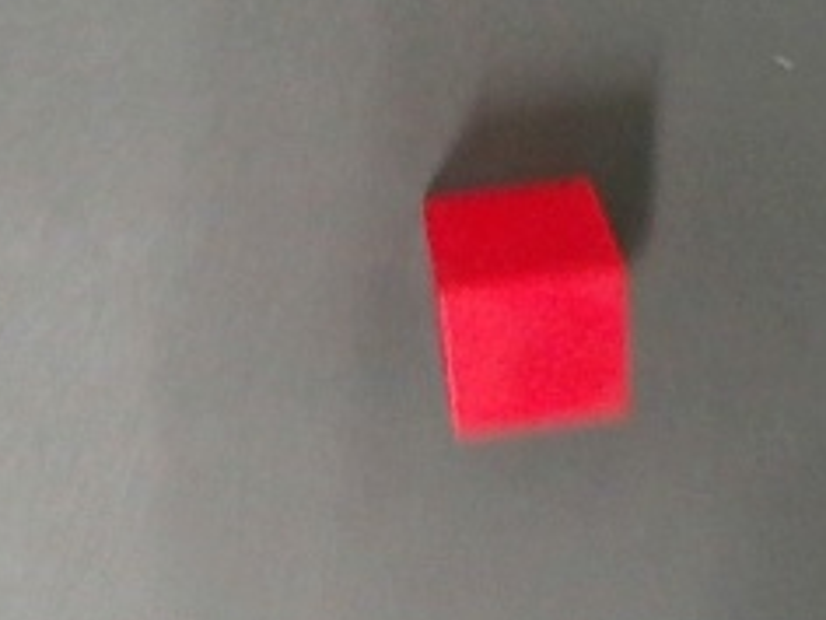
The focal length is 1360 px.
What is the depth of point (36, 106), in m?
0.258
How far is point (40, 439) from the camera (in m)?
0.296
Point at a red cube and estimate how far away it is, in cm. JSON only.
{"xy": [530, 274], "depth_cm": 24.6}
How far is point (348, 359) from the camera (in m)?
0.293
